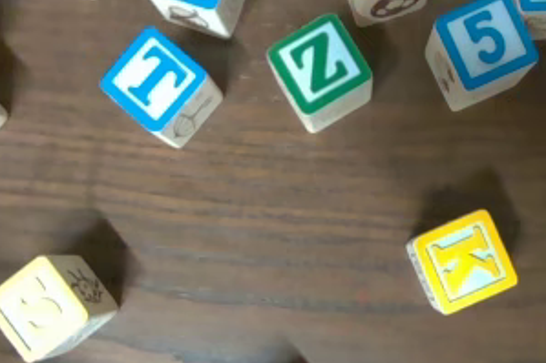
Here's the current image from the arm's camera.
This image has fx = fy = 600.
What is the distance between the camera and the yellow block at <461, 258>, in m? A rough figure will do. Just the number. 0.22
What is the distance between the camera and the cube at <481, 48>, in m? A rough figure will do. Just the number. 0.22
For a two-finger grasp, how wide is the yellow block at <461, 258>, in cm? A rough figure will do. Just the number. 3
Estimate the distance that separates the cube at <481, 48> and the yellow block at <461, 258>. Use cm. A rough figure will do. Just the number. 8
